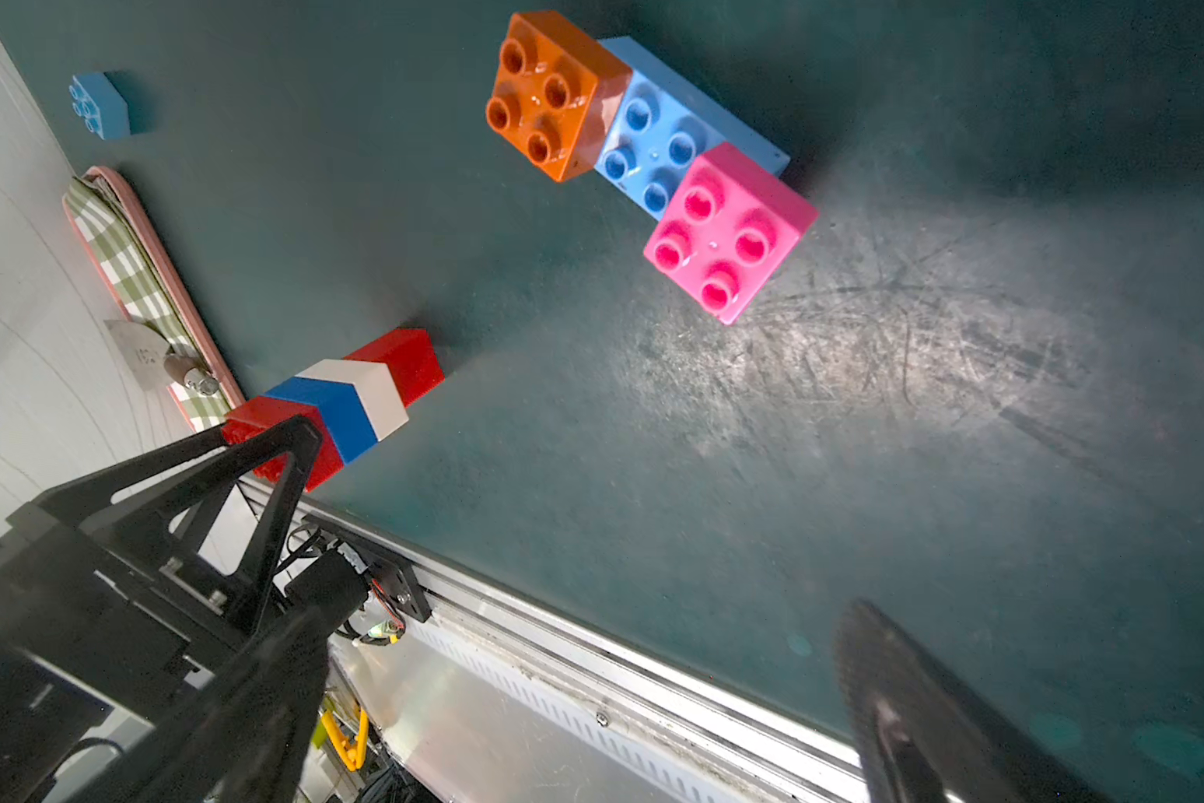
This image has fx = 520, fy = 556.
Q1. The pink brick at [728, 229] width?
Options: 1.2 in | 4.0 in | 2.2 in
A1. 1.2 in

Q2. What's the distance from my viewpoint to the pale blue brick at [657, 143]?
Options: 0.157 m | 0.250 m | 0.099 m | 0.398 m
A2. 0.157 m

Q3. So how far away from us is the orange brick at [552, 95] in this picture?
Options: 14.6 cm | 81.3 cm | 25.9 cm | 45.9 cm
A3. 14.6 cm

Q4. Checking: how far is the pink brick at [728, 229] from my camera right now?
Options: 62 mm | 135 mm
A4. 135 mm

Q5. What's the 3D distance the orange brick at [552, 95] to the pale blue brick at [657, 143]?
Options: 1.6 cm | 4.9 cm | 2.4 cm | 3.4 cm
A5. 3.4 cm

